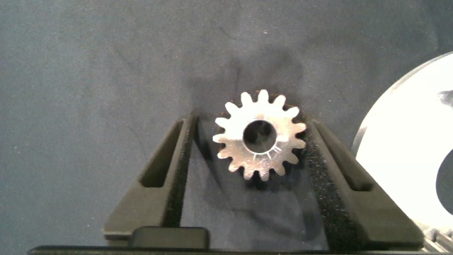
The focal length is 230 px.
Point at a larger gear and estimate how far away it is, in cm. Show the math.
Position in the image: (260, 140)
Edges: (258, 170), (261, 90)
Size in pixels = sqrt((261 - 258)**2 + (170 - 90)**2) = 80 px
True size ~ 4.1 cm
Distance from the camera = focal length * true size / size in pixels = 230 * 4.1 / 80 = 11.8 cm
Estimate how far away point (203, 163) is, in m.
0.13
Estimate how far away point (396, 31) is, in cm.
11.8
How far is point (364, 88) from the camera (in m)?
0.12
